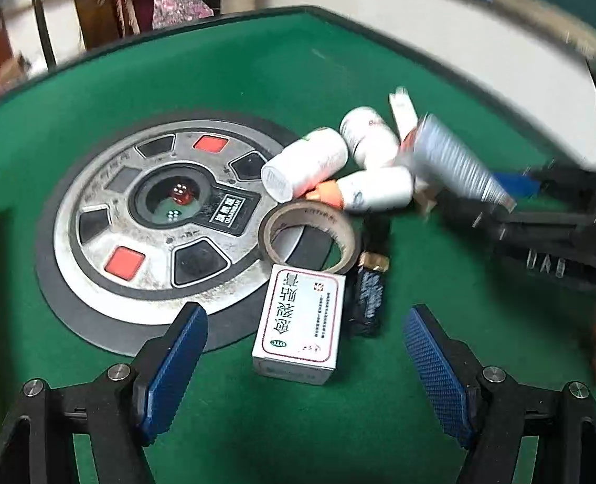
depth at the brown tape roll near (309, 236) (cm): 20.5
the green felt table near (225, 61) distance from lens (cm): 36.7
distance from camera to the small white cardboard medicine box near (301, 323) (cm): 13.3
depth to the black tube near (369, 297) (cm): 16.4
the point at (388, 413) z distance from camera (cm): 14.2
